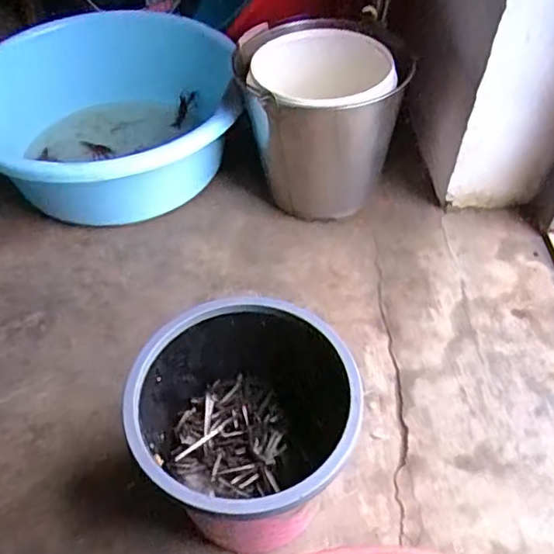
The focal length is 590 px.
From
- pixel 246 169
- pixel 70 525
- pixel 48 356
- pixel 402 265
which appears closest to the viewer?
pixel 70 525

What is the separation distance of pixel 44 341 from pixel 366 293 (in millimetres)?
571

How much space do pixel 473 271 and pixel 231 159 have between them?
1.747 ft

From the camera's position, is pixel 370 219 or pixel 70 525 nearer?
pixel 70 525

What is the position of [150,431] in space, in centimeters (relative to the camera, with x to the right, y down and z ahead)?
(-15.2, 18.4, 71.2)

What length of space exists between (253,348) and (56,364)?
0.373m

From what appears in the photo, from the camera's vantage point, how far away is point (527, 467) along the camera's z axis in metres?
0.852

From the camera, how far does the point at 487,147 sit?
3.496ft

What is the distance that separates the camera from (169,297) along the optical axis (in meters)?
1.059

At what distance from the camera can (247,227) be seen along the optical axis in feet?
3.896

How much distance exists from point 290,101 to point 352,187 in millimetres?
229

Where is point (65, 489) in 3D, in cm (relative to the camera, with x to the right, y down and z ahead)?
(-30.7, 30.8, 86.3)

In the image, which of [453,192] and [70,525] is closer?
[70,525]

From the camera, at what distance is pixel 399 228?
1.163 meters

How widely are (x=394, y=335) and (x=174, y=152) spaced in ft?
1.618

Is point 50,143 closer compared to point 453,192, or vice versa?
point 453,192

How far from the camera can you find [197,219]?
1.187 metres

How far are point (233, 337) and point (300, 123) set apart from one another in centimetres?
43.1

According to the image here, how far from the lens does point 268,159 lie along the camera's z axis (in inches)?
43.46

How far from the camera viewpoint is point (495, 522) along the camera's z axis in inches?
30.97

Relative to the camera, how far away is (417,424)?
3.001 ft

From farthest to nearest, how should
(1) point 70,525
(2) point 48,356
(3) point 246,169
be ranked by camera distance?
(3) point 246,169 > (2) point 48,356 > (1) point 70,525

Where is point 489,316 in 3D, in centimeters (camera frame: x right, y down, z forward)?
(36.4, 6.8, 101.6)
